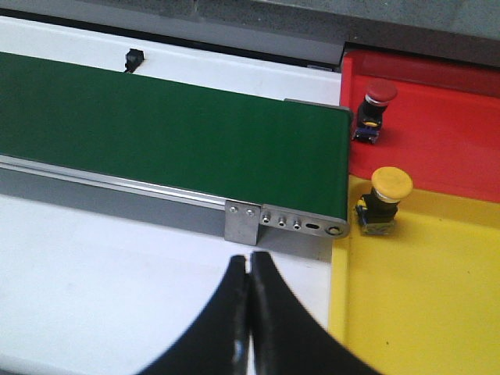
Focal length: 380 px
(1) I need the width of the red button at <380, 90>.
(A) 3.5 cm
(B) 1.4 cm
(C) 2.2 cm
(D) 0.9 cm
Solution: A
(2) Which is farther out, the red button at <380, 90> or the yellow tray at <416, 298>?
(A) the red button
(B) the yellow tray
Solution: A
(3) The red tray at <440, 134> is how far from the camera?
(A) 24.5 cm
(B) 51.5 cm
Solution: B
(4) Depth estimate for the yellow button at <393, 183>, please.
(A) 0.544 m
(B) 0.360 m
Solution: B
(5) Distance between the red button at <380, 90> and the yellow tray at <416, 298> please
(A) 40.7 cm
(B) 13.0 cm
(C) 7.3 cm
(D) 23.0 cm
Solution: D
